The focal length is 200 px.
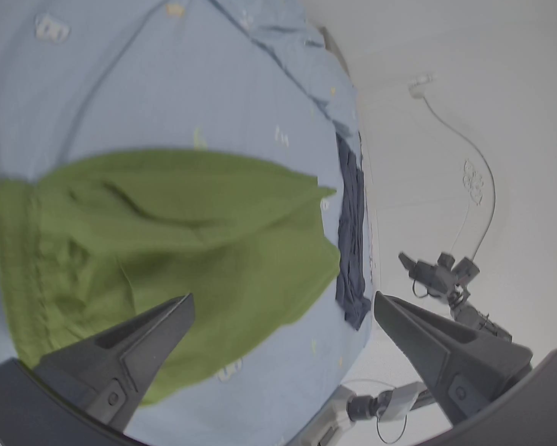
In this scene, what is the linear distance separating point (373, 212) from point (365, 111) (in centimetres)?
65.6

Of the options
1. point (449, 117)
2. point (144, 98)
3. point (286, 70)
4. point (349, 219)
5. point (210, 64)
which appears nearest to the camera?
point (144, 98)

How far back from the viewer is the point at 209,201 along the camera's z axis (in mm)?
204

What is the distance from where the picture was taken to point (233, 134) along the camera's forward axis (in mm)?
276

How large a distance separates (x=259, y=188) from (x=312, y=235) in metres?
0.154

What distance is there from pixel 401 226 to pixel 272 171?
0.827 m

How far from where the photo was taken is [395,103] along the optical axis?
0.938 m

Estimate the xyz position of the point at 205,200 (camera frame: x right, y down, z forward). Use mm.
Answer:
(-77, -23, 200)

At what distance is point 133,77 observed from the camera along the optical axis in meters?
0.153

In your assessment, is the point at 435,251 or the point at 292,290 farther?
the point at 435,251

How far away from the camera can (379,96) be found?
1.010 metres

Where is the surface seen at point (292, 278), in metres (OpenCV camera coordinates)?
(0.022, 0.087, 0.303)

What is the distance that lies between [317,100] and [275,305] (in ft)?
1.958

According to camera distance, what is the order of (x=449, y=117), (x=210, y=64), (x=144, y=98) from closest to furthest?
(x=144, y=98)
(x=210, y=64)
(x=449, y=117)

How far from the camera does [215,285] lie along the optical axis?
20.3 centimetres

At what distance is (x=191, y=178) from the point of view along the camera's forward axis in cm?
19.5

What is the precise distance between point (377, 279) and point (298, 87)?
90.5cm

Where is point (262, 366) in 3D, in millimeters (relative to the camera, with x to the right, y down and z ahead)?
(-26, 230, 281)

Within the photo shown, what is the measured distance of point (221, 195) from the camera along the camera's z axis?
216 millimetres

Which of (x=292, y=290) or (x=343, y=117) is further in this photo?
(x=343, y=117)

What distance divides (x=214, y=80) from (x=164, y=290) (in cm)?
29.0

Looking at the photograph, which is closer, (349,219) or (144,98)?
(144,98)

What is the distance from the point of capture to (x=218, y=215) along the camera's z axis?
0.207 meters
